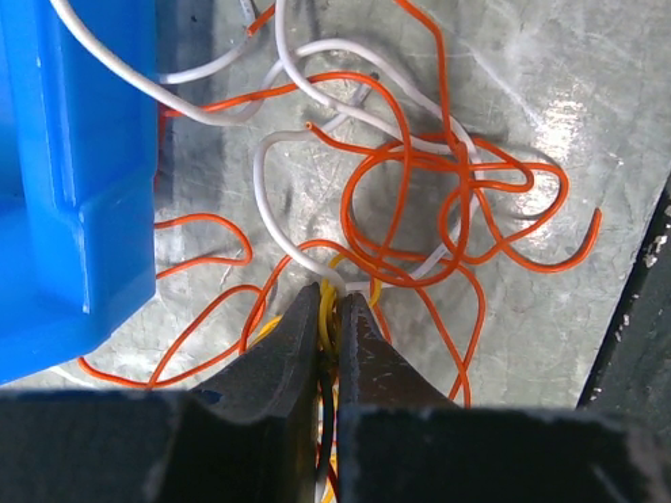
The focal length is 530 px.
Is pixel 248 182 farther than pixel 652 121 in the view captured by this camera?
Yes

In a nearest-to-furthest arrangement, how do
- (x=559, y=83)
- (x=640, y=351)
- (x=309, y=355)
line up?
(x=309, y=355)
(x=559, y=83)
(x=640, y=351)

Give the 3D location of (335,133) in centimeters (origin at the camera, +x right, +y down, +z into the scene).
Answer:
(0.0, -3.6, 16.1)

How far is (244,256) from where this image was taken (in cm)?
18.5

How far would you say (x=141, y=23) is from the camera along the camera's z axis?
0.13 meters

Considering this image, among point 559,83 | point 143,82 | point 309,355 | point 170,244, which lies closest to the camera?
point 309,355

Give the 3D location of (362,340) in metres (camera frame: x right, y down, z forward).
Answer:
(0.005, 0.017, 0.104)

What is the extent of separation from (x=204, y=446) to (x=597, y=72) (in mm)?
140

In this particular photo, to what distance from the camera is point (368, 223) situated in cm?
17.0

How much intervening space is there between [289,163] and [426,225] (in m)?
0.05

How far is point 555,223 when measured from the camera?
0.515 feet

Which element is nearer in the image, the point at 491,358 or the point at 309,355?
the point at 309,355

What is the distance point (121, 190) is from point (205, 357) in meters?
0.09

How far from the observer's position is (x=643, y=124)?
141 mm

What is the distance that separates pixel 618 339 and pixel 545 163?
0.06m

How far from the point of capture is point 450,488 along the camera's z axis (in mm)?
31

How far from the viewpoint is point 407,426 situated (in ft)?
0.11

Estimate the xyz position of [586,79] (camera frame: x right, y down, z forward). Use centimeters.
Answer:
(6.8, -4.7, 14.0)

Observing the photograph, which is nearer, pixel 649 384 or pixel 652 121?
pixel 652 121

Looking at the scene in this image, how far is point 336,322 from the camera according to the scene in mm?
136

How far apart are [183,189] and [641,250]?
0.481ft

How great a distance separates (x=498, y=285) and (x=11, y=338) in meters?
0.14

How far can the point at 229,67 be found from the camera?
0.16m
